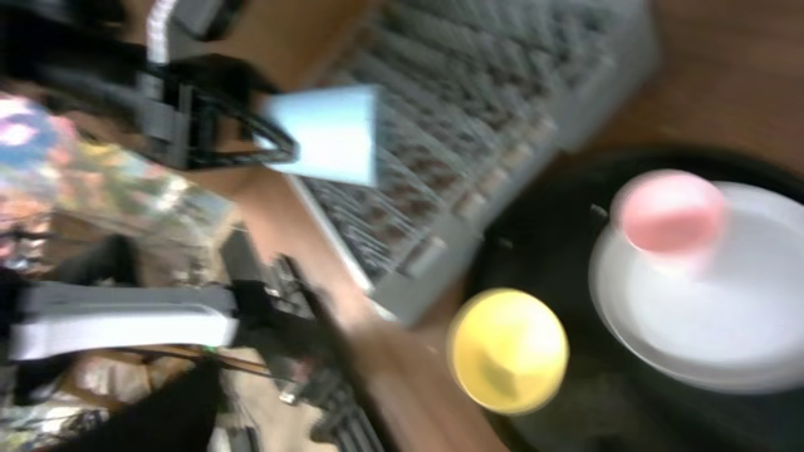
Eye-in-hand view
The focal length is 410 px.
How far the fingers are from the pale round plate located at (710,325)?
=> Around 393 mm, I'd say.
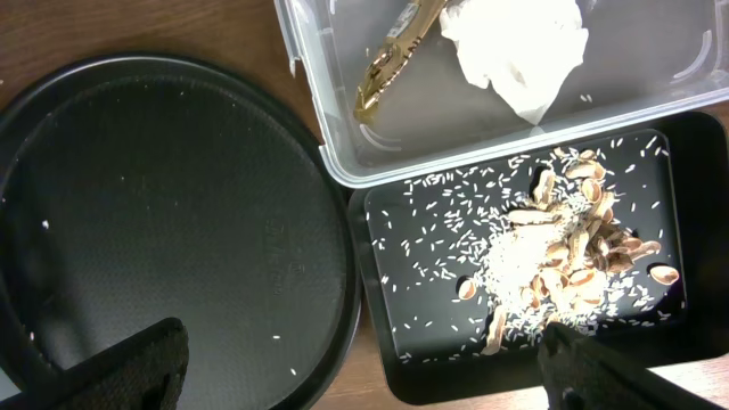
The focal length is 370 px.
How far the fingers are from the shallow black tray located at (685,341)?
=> Around 346 mm, I'd say.
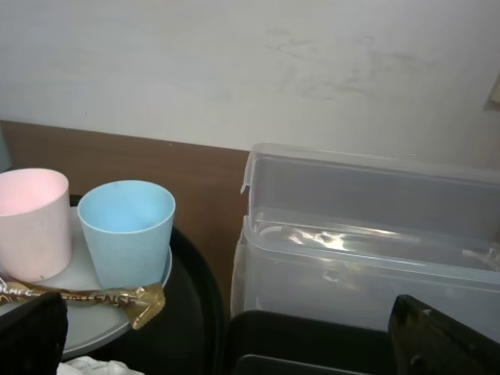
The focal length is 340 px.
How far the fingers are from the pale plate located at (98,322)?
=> Around 226 mm, I'd say.
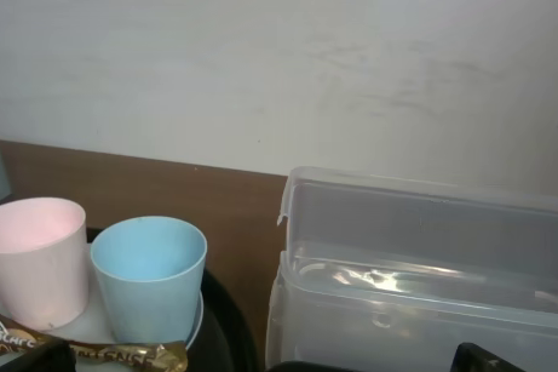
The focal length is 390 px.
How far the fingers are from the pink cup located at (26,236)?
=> Around 286 mm, I'd say.
